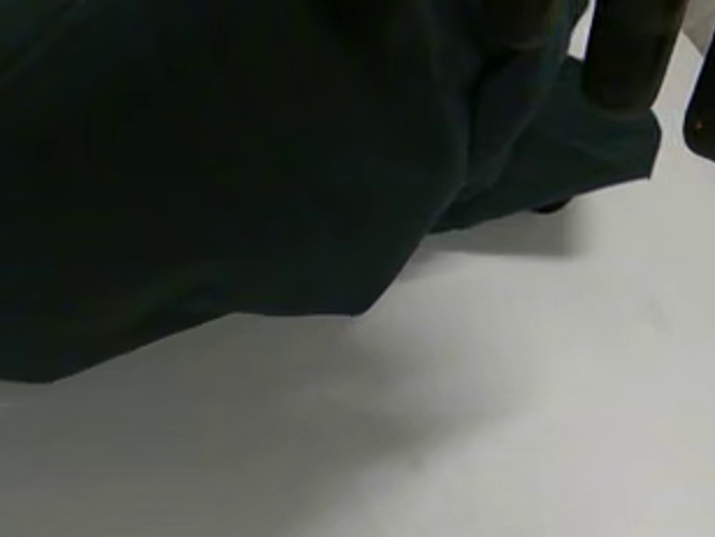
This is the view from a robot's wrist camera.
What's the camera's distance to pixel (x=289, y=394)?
Close to 220 mm.
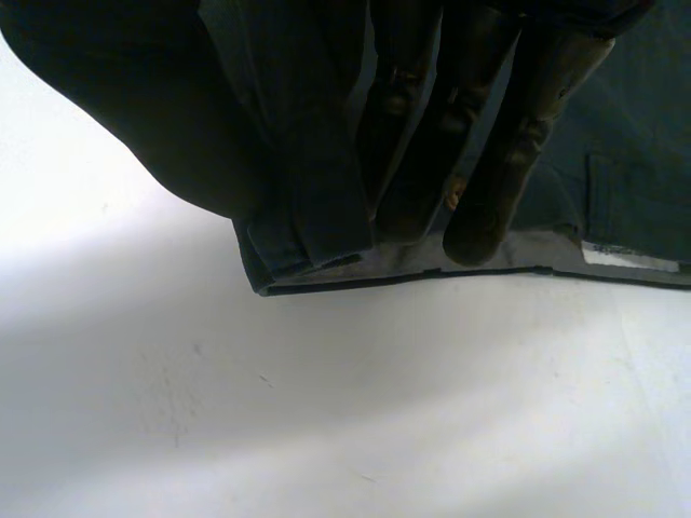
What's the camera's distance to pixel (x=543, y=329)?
Close to 232 mm.
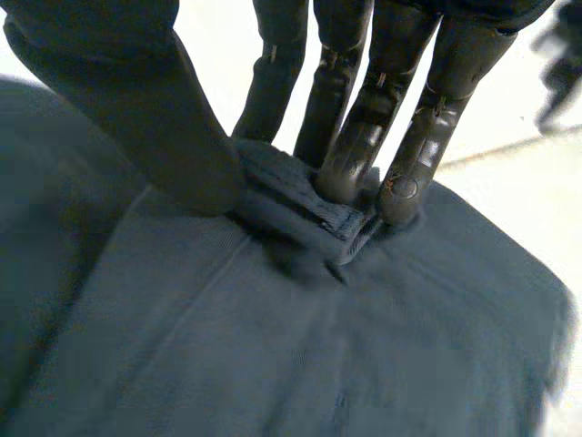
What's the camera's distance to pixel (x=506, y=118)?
Close to 716 mm.
